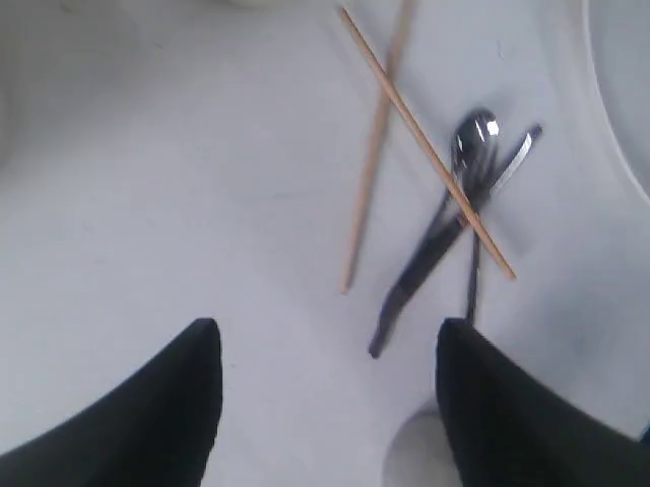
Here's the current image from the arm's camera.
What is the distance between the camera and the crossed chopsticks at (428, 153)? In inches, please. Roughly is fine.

14 inches

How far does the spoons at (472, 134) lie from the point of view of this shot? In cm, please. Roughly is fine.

37 centimeters

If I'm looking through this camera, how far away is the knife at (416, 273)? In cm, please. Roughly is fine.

35 centimeters

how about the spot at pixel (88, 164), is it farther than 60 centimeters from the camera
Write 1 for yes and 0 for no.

0

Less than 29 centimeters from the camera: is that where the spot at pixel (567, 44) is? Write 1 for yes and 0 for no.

0

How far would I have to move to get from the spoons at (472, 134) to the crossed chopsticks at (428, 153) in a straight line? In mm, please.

40 millimeters

